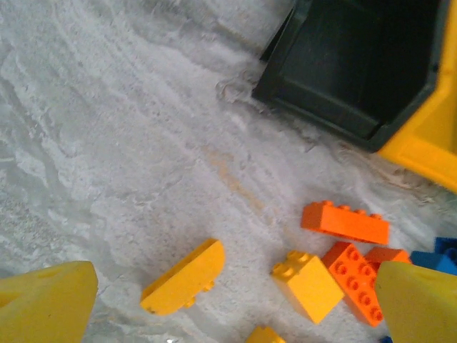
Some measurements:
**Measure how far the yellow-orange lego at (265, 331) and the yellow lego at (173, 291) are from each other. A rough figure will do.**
It's about 8 cm.

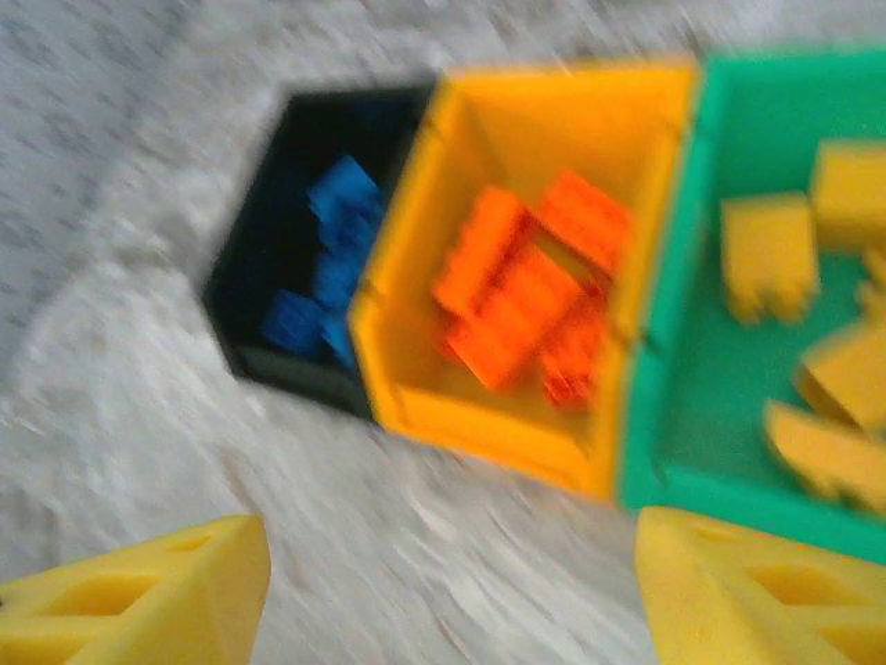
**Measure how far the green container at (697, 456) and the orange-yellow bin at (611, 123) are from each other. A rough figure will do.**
It's about 16 cm.

